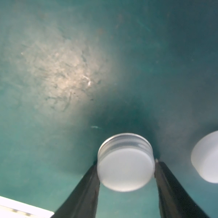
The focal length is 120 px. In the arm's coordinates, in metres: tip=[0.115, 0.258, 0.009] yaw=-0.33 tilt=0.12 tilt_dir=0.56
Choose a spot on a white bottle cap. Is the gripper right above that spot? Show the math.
White bottle cap: pixel (125, 164)
Spot straight below the gripper: (125, 171)
Offset right in the picture ≈ -0.001 m
Offset up in the picture ≈ 0.019 m
Picture right, in the arm's axes = (cos(yaw), sin(yaw)) = (cos(-0.33), sin(-0.33)) = (0.946, -0.324)
Picture up, in the arm's axes = (-sin(yaw), cos(yaw)) = (0.324, 0.946)
Move = offset right · picture right + offset up · picture up = -0.001 · (0.946, -0.324) + 0.019 · (0.324, 0.946) = (0.005, 0.018) m
Goal = tip + move = (0.115, 0.258) + (0.005, 0.018) = (0.120, 0.276) m
Distance to move = √(0.005² + 0.018²) = 0.019 m
Lined up (within 0.02 m)? 0.019 < 0.02, so yes
